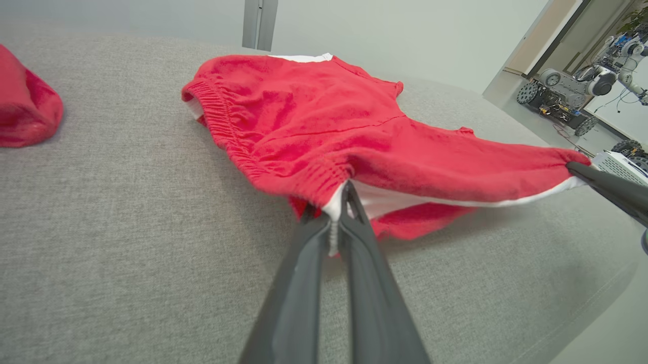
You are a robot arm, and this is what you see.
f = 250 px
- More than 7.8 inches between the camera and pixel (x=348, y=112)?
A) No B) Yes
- B
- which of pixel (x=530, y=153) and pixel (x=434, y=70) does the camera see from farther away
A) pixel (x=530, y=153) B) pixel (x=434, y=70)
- B
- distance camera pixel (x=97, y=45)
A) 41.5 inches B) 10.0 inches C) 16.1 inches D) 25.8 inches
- B
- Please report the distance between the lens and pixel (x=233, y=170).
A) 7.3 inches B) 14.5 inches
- A
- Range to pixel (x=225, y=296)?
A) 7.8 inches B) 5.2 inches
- B
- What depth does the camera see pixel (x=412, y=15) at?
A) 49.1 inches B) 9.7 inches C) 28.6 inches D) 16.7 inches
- C
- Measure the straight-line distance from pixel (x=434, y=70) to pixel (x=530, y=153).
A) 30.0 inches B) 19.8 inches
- A
